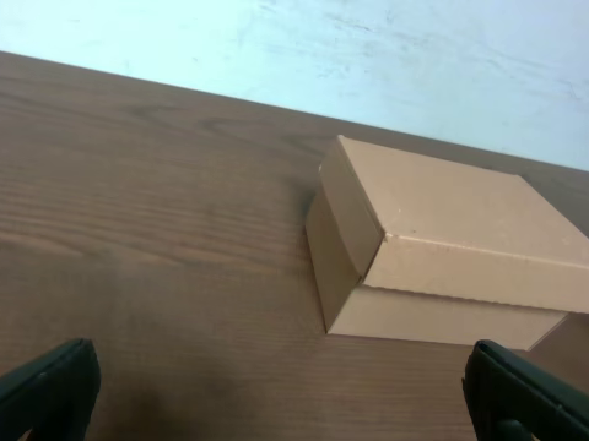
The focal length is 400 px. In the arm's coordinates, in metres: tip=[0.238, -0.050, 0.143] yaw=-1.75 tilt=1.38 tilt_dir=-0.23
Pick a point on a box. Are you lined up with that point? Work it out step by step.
Box: at (454, 262)
Where the gripper would land if lowered vertically: below the picture
Error right in the picture ≈ 0.134 m
Error up in the picture ≈ 0.134 m
Picture right, in the arm's axes = (cos(yaw), sin(yaw)) = (cos(-1.75), sin(-1.75)) = (-0.178, -0.984)
Picture up, in the arm's axes = (-sin(yaw), cos(yaw)) = (0.984, -0.178)
Move = error right * picture right + error up * picture up = 0.134 * (-0.178, -0.984) + 0.134 * (0.984, -0.178) = (0.108, -0.156) m
New position = tip + move = (0.238, -0.050) + (0.108, -0.156) = (0.346, -0.206) m
Length of the move = sqrt(0.108^2 + (-0.156)^2) = 0.190 m
Lined up (within 0.02 m)? 0.190 >= 0.02, so no
